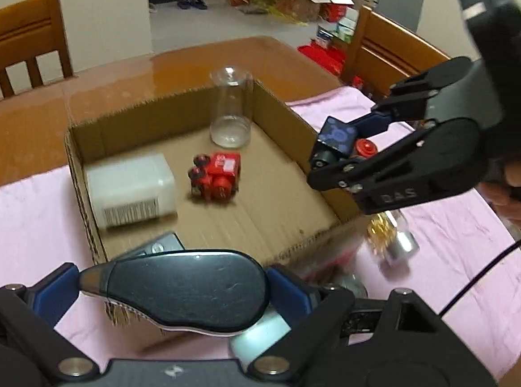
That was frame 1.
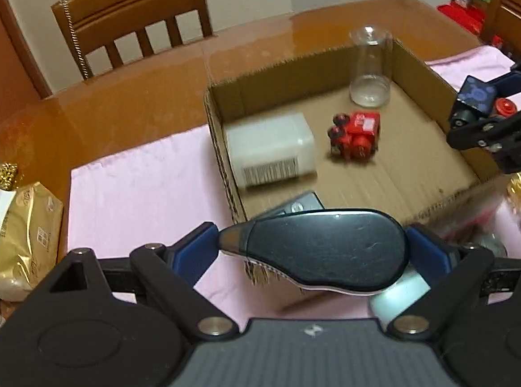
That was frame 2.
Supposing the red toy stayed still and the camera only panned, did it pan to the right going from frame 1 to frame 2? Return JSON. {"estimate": "no"}
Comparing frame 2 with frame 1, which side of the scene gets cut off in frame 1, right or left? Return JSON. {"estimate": "left"}
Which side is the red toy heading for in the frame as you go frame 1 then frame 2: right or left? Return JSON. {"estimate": "right"}
